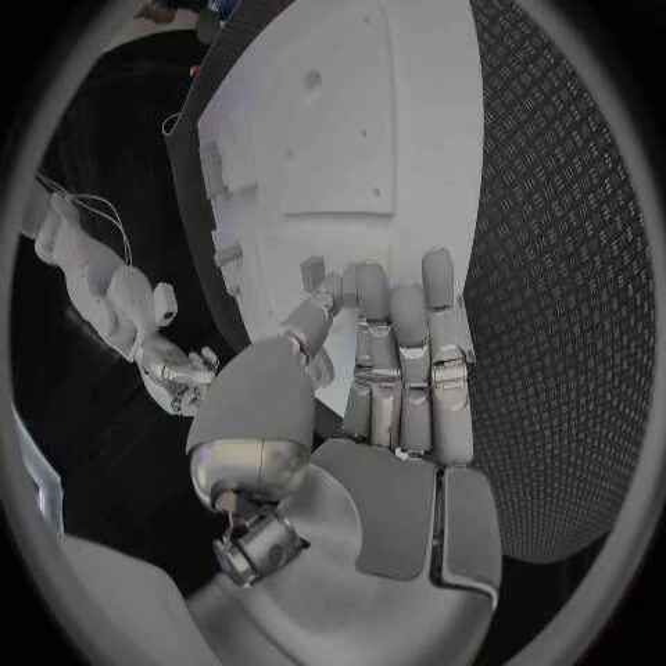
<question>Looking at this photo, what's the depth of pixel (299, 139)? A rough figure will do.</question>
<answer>12 cm.</answer>
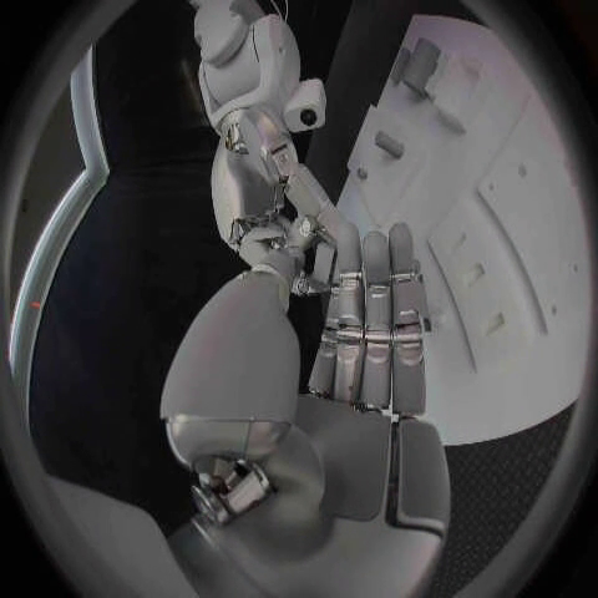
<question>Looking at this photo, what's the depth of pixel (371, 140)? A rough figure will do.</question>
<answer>20 cm.</answer>
